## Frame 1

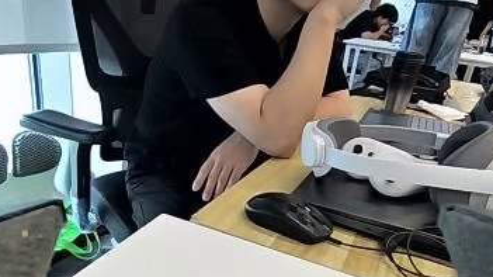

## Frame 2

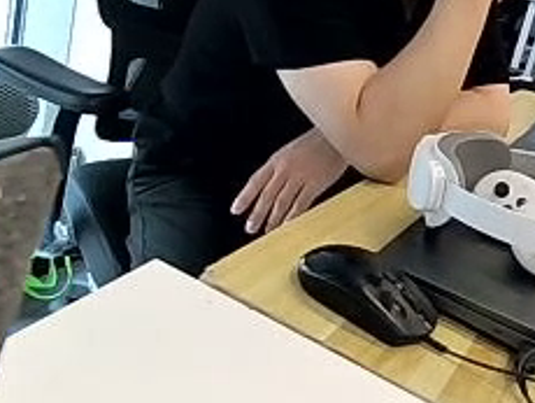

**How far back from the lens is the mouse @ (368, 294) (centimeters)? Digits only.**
47.6

